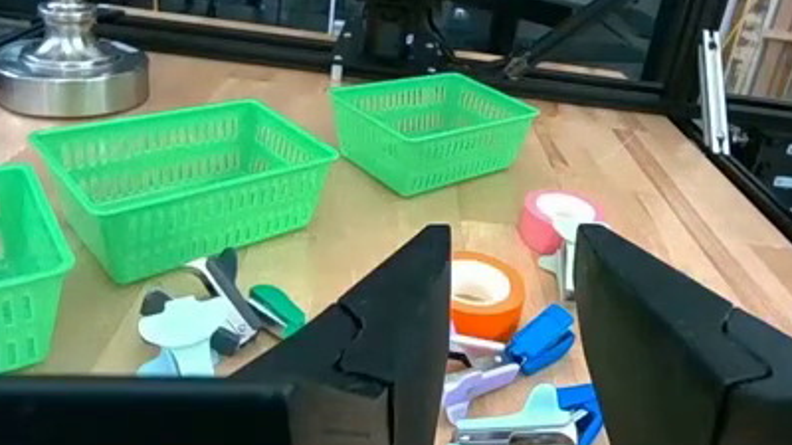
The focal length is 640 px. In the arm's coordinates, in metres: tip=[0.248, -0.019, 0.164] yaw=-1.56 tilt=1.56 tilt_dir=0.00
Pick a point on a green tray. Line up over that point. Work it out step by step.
Green tray: at (171, 202)
Spot straight below the gripper: below the image
Error right in the image ≈ -0.145 m
Error up in the image ≈ 0.222 m
Image right, in the arm's axes = (cos(yaw), sin(yaw)) = (cos(-1.56), sin(-1.56)) = (0.011, -1.000)
Image up, in the arm's axes = (-sin(yaw), cos(yaw)) = (1.000, 0.011)
Move = error right · image right + error up · image up = -0.145 · (0.011, -1.000) + 0.222 · (1.000, 0.011) = (0.220, 0.147) m
New position = tip + move = (0.248, -0.019) + (0.220, 0.147) = (0.468, 0.128) m
Length of the move = √(0.220² + 0.147²) = 0.265 m
Already lined up (within 0.02 m)? 0.265 ≥ 0.02, so no
